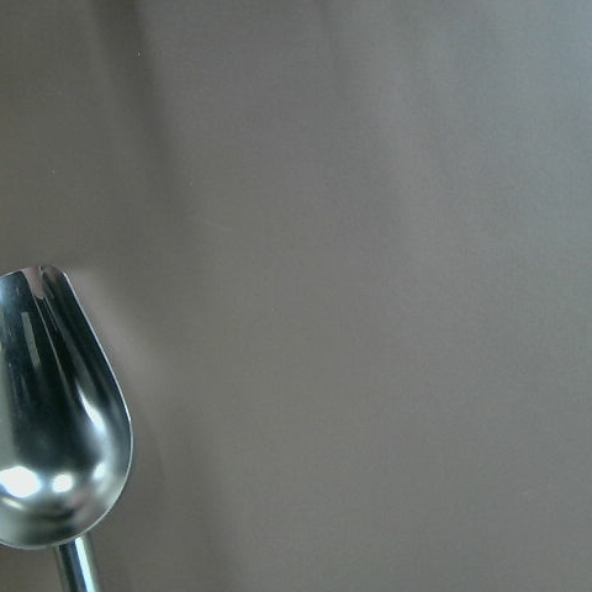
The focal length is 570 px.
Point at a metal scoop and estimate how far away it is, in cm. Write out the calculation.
Pixel: (37, 418)
Edge pixels: (40, 268), (40, 548)
Span in pixels = 548 - 268 = 280 px
Physical span: about 14.7 cm
Distance from the camera = focal length * physical span / span in pixels = 570 * 14.7 / 280 = 29.9 cm
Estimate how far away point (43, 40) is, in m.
0.330
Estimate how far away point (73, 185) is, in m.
0.330
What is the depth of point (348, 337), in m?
0.330
